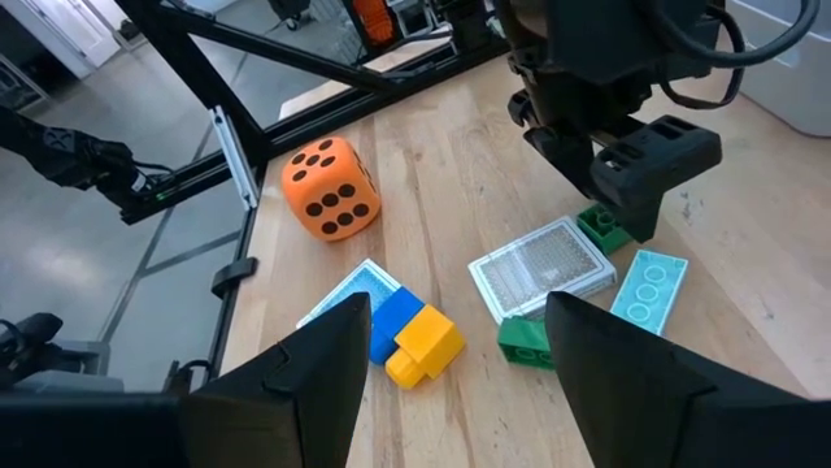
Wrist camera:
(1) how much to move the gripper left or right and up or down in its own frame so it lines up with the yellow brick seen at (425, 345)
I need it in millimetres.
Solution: Left 5 mm / down 121 mm
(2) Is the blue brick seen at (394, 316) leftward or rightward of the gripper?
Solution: Left
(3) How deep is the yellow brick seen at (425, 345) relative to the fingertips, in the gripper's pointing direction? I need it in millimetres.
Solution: 155 mm
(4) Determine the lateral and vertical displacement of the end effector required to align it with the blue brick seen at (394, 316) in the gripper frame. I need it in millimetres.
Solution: Left 29 mm / down 117 mm
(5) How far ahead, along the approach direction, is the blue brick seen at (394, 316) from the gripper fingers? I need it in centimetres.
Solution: 18.7 cm
